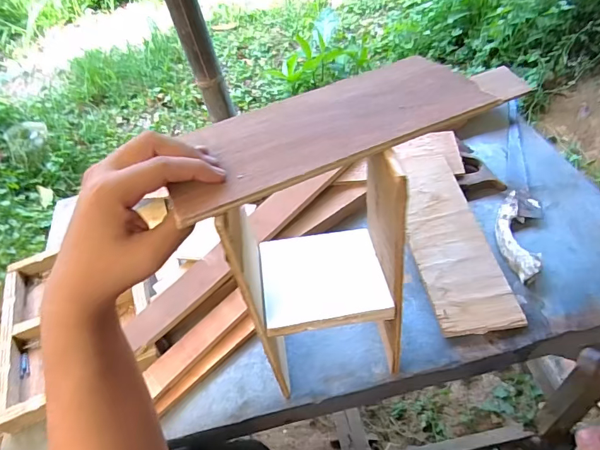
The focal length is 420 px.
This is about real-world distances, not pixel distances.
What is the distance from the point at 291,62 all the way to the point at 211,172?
1.56 metres

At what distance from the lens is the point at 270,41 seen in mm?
2261

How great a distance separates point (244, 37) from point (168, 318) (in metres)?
2.07

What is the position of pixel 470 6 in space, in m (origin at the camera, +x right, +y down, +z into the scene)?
(0.705, -0.901, 1.754)

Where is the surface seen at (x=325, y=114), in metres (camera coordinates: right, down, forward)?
(0.023, -0.101, 0.386)

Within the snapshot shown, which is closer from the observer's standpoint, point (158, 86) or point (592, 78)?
point (592, 78)

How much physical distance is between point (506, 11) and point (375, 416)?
148.9 cm

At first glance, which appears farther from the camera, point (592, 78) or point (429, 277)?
point (592, 78)

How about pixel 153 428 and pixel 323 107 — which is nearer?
pixel 153 428

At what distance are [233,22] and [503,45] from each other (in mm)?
1465

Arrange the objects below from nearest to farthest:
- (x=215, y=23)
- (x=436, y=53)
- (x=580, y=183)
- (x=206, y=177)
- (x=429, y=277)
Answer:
(x=206, y=177)
(x=429, y=277)
(x=580, y=183)
(x=436, y=53)
(x=215, y=23)

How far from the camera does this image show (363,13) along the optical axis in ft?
7.52

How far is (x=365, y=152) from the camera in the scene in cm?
34.5

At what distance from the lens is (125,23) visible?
2.46 meters

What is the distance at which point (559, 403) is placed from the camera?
2.749ft

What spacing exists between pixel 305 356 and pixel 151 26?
2217 millimetres

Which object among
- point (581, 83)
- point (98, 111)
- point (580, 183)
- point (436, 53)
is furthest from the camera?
point (98, 111)

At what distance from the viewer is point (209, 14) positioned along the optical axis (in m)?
2.41

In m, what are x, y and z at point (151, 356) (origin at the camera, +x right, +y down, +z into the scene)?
(-0.201, 0.177, 0.570)

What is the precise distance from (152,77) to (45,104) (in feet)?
1.71

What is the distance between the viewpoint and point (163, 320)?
1.941 ft

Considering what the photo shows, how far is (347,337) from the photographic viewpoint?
0.59 metres

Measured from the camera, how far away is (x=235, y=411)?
1.769 ft
